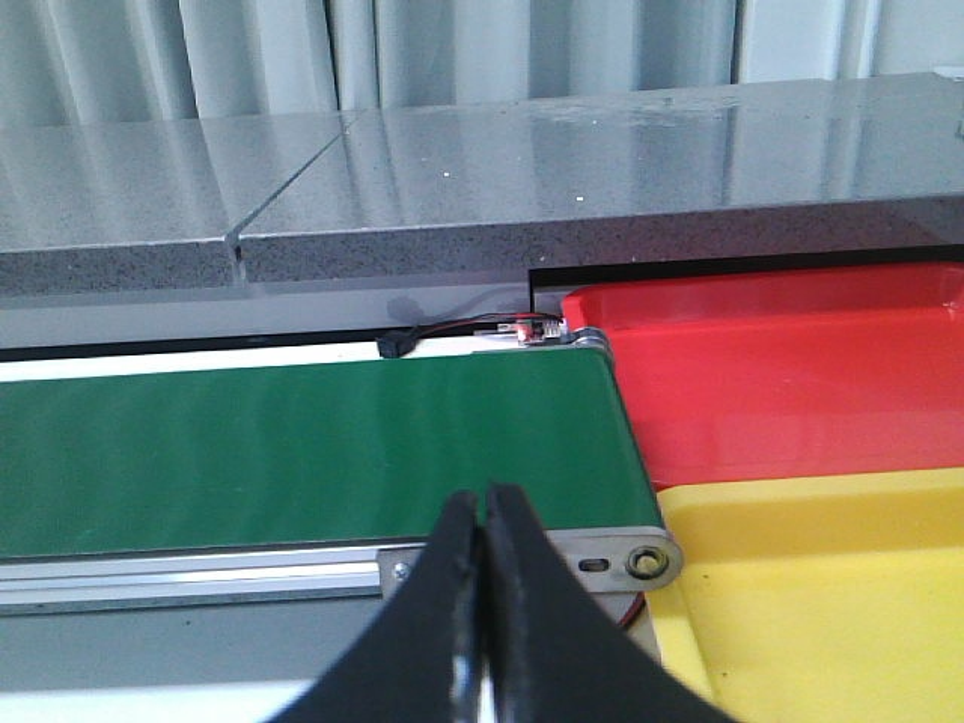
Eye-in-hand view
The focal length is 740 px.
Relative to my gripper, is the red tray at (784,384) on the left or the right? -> right
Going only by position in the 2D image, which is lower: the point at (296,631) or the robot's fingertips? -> the point at (296,631)
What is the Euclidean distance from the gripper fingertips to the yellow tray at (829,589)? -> approximately 26.6 centimeters
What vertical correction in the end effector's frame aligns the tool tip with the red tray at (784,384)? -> down: 12.4 centimeters
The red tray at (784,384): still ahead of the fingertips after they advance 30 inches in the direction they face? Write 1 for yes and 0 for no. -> 0
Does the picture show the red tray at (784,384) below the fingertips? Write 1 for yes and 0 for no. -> 0
